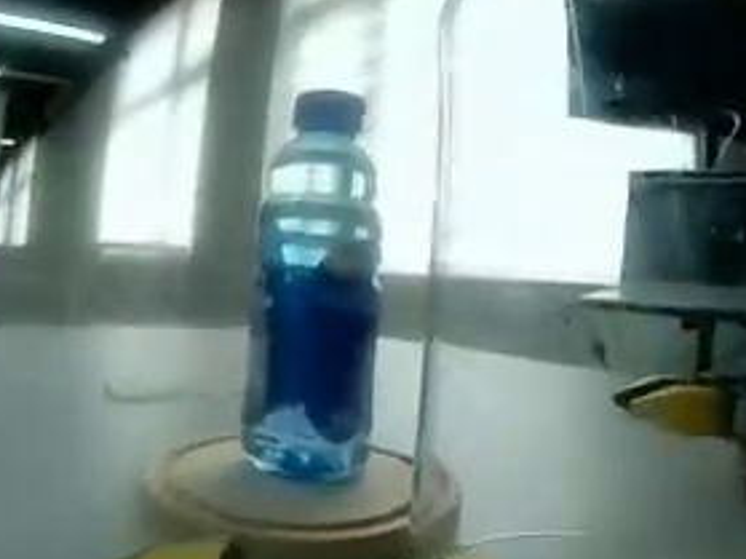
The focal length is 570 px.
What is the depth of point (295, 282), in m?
0.283
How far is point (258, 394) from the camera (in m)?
0.302
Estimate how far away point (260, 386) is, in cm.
30.1
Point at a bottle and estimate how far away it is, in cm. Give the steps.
Position in the image: (322, 234)
Edges: (261, 281), (378, 290)
Apparent size = sqrt((378 - 261)^2 + (290 - 281)^2) = 117 px
Physical size ≈ 6.1 cm
Distance from the camera = focal length * physical size / apparent size = 570 * 6.1 / 117 = 29.7 cm
